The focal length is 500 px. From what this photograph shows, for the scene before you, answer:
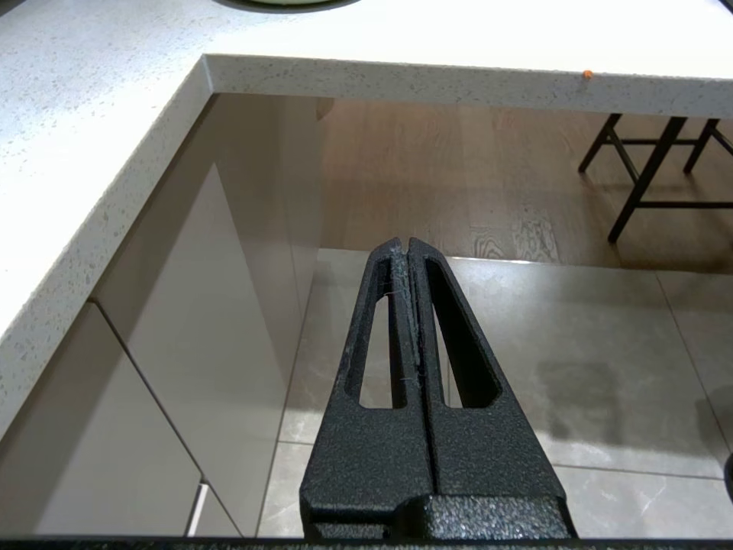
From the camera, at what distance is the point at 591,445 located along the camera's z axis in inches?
43.16

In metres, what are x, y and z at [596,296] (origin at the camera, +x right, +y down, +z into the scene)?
(0.653, 0.063, 1.401)

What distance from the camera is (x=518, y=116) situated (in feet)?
6.866

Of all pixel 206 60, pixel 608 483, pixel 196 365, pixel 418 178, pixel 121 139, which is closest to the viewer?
pixel 121 139

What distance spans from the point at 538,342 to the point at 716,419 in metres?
0.427

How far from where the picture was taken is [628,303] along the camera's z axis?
1383mm

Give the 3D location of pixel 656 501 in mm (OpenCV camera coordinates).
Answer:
(602, 470, 1013)

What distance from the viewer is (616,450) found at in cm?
108.8

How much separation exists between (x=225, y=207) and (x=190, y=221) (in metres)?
0.104

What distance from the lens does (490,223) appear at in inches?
63.93

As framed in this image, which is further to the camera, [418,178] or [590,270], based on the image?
[418,178]

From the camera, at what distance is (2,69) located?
1.371 feet

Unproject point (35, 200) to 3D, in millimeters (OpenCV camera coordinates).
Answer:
(-199, -45, 295)

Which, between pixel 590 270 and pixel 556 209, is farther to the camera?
pixel 556 209

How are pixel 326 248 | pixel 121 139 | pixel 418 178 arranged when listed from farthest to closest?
pixel 418 178, pixel 326 248, pixel 121 139

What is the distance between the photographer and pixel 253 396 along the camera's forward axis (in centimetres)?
77.8

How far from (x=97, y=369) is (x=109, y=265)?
72 mm

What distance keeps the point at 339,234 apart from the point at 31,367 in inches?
53.19

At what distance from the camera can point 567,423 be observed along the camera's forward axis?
3.719 ft

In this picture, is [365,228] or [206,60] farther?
[365,228]

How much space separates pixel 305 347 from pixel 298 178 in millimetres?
467

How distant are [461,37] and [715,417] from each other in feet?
3.706

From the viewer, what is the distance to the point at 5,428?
0.233m
